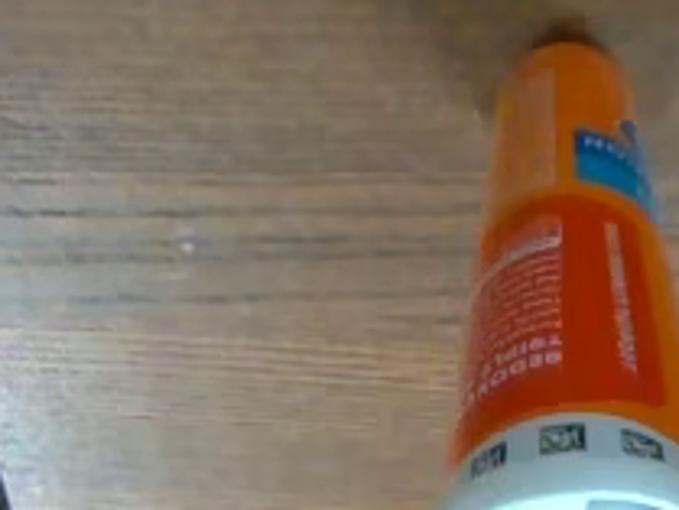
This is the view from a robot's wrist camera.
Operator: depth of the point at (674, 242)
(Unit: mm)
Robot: 219
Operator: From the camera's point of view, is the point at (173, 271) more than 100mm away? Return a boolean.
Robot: True
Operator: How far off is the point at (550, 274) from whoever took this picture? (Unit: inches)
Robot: 4.7
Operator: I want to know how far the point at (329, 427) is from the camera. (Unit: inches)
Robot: 10.1
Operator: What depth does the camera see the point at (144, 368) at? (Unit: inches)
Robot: 10.2
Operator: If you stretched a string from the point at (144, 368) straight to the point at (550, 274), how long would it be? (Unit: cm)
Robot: 15.6
